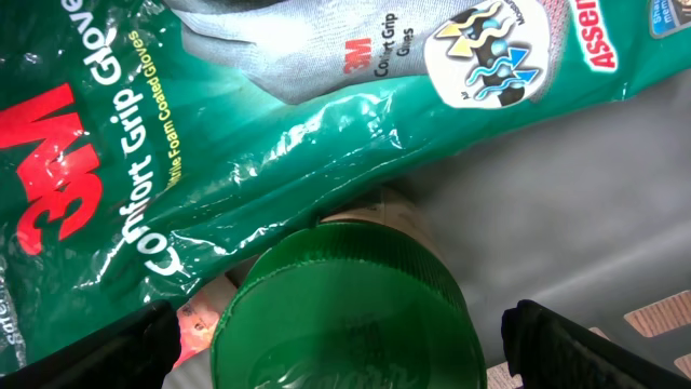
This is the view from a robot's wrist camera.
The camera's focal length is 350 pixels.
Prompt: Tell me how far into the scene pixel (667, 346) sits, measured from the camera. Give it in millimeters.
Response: 124

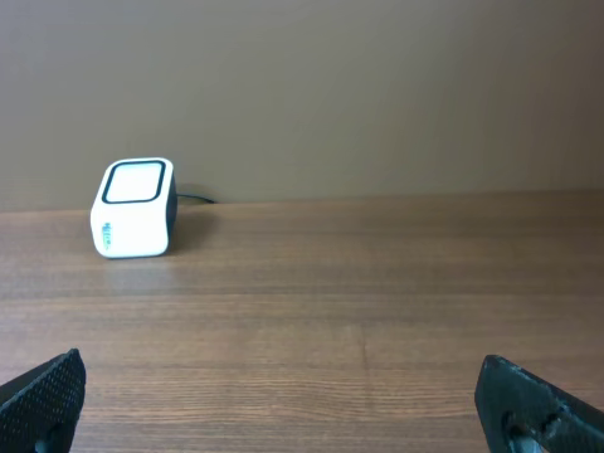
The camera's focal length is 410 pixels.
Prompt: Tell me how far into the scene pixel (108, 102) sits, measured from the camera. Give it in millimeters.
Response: 551

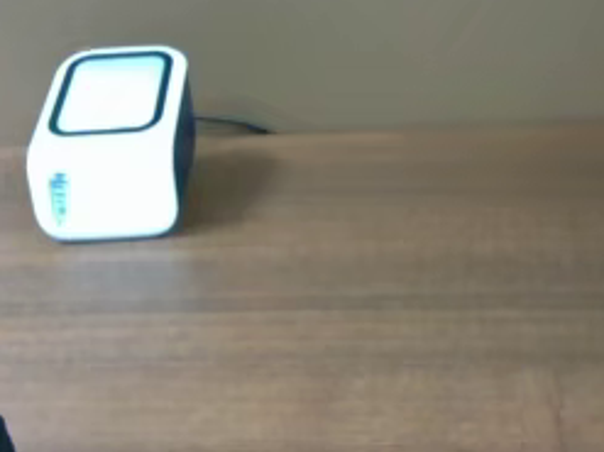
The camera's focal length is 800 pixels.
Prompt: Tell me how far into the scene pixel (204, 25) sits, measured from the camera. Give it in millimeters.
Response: 600

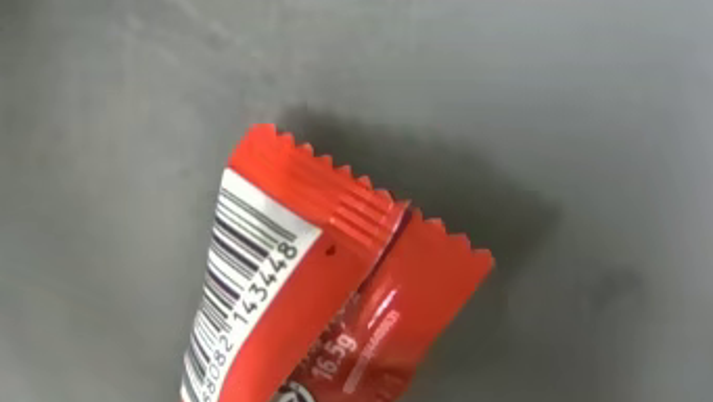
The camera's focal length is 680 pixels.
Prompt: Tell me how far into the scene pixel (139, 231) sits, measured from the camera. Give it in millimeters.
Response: 96

